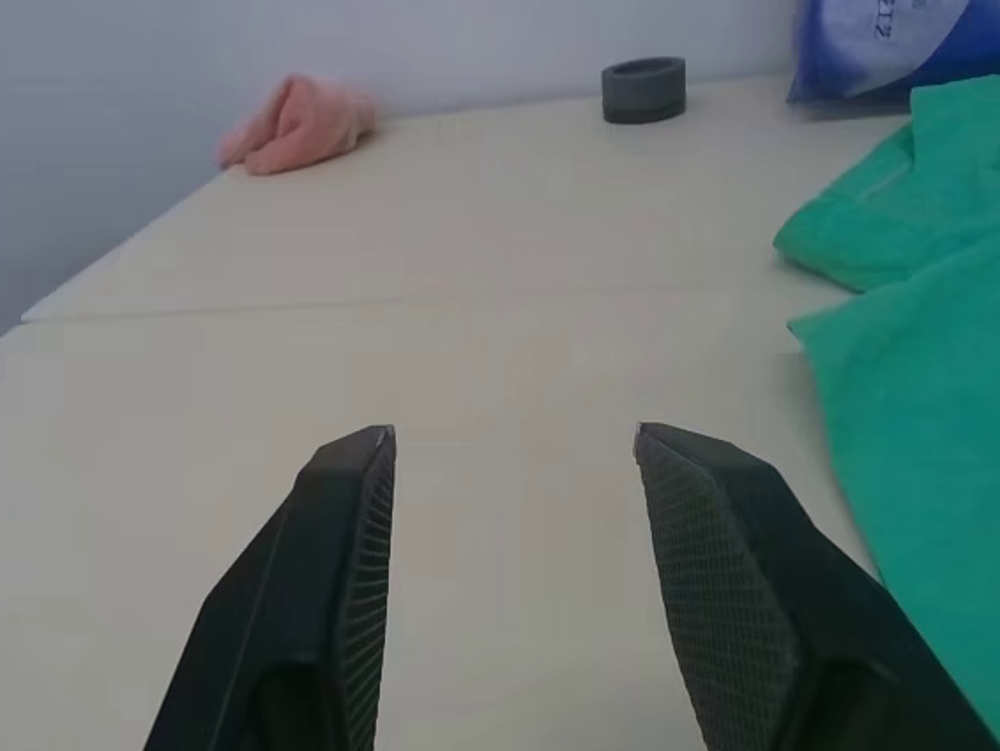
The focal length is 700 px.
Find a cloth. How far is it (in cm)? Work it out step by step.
Pixel: (311, 121)
Opposite edges: (257, 174), (347, 87)
Apparent span = sqrt((347 - 257)^2 + (174 - 87)^2) = 125 px
True span ≈ 10.7 cm
Distance = focal length * true span / apparent span = 700 * 10.7 / 125 = 59.9 cm
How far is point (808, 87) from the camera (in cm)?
44.9
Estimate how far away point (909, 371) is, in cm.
20.8
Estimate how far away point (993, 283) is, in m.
0.23
